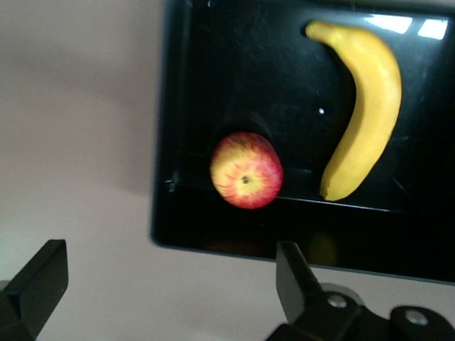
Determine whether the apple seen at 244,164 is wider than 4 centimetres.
Yes.
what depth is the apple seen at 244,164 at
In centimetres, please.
About 34.2 centimetres.
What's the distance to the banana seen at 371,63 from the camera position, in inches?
About 12.8 inches.
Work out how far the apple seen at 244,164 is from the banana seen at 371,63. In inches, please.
About 5.9 inches.
